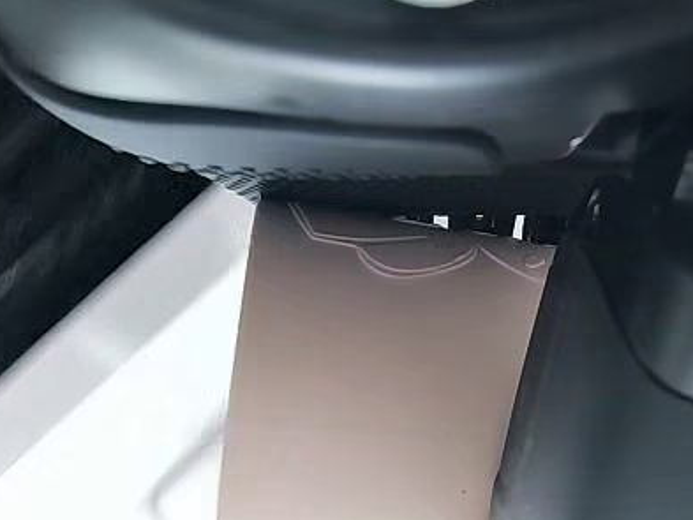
Can you estimate how far the surface at (535, 265) is from the surface at (485, 390)? A rough figure will do.
Approximately 1 in
Can you estimate how far the surface at (216, 110) is from the surface at (344, 254)? A rough figure will do.
Approximately 2 in
In this picture, how far from the camera is the surface at (216, 110)? A rough figure will do.
Approximately 3 in
Farther one, the surface at (157, 145) or the surface at (485, 390)?
The surface at (485, 390)
How far does the camera sit from the surface at (288, 483)? A rough figure will do.
Approximately 4 in
